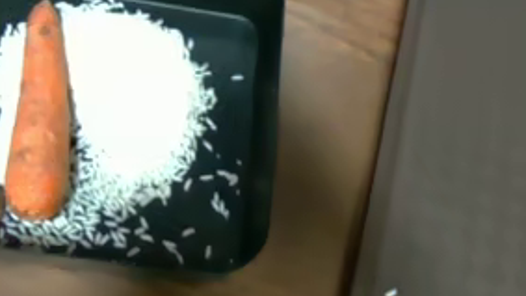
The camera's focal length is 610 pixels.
Let's figure out how wide the orange carrot-like stick is.
Answer: 2.4 centimeters
What distance separates the orange carrot-like stick from the camera?
Answer: 28.4 centimeters
